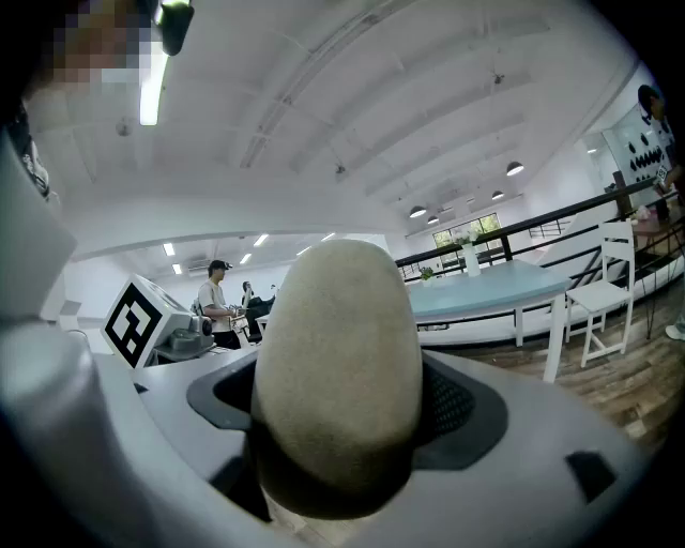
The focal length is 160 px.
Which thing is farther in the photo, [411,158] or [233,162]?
[411,158]

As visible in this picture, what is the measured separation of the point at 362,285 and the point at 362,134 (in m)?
3.924

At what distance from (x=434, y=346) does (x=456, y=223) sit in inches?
241.15

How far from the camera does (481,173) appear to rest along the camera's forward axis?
389.3 cm

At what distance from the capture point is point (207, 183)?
2.016 metres

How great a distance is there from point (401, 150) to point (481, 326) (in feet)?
13.746

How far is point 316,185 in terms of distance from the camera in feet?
11.915

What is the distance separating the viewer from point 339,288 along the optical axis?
0.088 meters

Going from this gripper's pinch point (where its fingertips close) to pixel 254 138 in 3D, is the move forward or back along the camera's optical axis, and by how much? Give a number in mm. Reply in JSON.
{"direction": "forward", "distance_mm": 1763}

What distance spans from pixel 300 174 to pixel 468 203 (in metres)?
5.937

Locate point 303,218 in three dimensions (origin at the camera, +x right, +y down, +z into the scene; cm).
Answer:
(-84.7, -116.4, 336.1)

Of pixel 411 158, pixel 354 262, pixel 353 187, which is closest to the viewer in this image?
pixel 354 262

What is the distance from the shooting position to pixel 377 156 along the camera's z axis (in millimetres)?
3493

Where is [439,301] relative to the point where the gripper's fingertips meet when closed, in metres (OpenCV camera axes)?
(0.516, 0.099, 0.664)

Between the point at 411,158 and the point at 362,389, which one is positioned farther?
the point at 411,158

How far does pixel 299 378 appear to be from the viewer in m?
0.072

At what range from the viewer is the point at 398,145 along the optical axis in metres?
3.204

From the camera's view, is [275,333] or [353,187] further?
[353,187]

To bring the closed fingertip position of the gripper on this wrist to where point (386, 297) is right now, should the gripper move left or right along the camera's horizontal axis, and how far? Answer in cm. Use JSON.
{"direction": "right", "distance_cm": 3.2}

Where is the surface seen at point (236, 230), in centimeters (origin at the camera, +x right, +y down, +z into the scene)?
(-176.7, -69.6, 236.3)

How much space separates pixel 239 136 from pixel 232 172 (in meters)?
0.761

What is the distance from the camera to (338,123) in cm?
227.1

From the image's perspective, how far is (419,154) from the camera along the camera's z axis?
3.542 metres

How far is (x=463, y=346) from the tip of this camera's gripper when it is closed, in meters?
1.785

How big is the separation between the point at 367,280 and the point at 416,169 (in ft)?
17.581

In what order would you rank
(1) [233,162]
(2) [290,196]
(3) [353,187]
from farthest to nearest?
(3) [353,187]
(2) [290,196]
(1) [233,162]

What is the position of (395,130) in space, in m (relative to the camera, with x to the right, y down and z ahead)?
(1.182, -3.184, 2.826)
